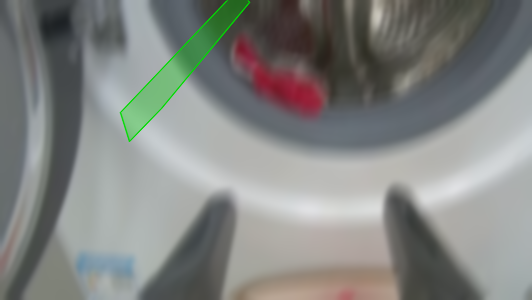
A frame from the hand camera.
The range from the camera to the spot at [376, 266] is 43cm.
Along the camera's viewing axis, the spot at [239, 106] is 33cm out.
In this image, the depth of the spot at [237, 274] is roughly 45cm.
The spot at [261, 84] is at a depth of 37cm.
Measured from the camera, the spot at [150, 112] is 34cm away.
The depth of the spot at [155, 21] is 30cm.
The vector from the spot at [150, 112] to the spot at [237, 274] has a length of 21cm.
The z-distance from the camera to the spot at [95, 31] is 30cm.
